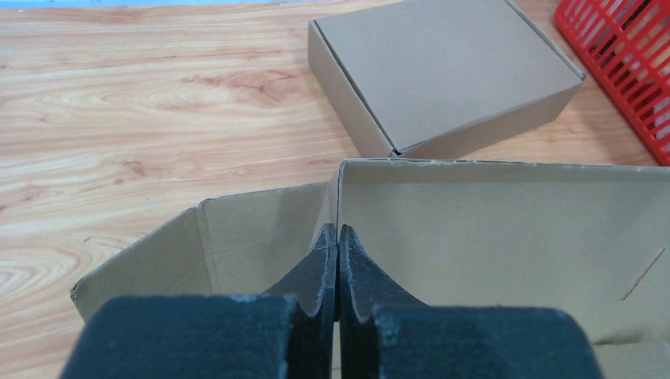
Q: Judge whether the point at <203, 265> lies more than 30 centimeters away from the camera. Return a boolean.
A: False
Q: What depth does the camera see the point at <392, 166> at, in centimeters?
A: Roughly 16.8 centimeters from the viewpoint.
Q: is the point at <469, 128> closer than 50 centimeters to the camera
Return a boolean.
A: True
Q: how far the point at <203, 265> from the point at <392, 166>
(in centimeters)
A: 10.7 centimeters
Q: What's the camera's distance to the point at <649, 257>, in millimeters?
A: The point at <649, 257> sits about 251 millimeters away.
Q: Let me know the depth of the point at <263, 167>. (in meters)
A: Somewhere near 0.354 meters.
